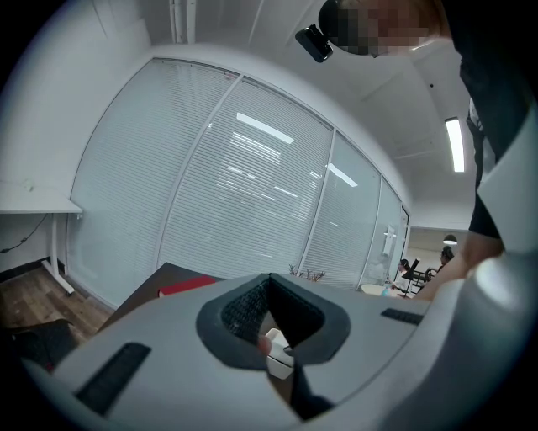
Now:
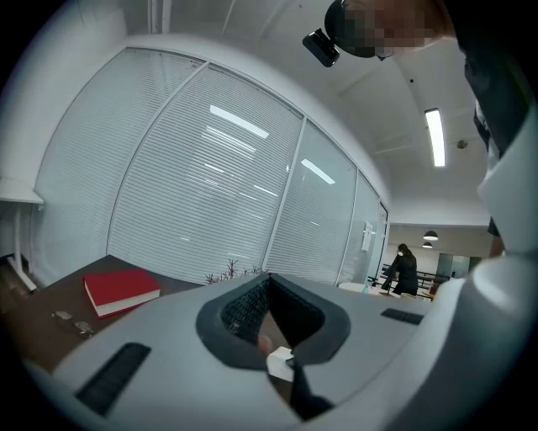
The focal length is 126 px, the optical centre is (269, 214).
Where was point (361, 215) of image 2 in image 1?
[384, 220]
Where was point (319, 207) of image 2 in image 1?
[347, 214]
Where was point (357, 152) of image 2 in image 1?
[381, 158]
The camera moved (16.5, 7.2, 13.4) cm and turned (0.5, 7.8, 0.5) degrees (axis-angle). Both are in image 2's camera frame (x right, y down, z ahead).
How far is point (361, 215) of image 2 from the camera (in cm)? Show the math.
Match in image 1: (384, 220)
Lens distortion: too large to triangulate
Depth by eye ~ 158.2 cm
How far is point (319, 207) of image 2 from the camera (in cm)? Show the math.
Match in image 1: (347, 214)
Lens distortion: too large to triangulate
Depth by eye ~ 114.2 cm
